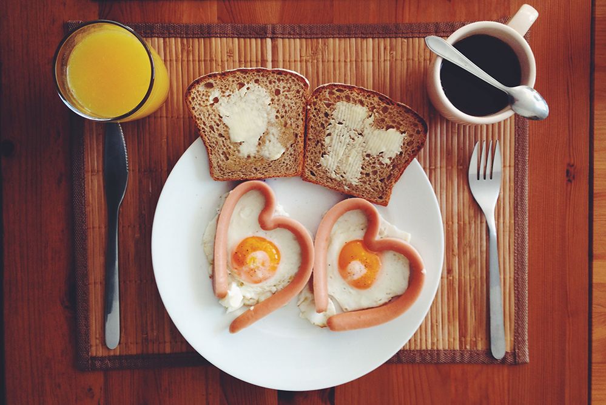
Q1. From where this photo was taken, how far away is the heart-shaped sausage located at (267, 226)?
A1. 50.6 cm

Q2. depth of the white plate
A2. 52.6 cm

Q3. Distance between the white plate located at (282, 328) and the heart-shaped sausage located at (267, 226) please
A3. 9.6 cm

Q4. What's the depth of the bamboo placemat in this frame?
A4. 54.1 cm

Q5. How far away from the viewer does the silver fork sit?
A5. 54.1 cm

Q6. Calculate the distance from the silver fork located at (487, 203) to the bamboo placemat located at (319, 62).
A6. 20.5 cm

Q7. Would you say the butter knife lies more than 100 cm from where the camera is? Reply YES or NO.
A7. NO

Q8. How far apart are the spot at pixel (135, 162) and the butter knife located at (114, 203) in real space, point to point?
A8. 4.2 cm

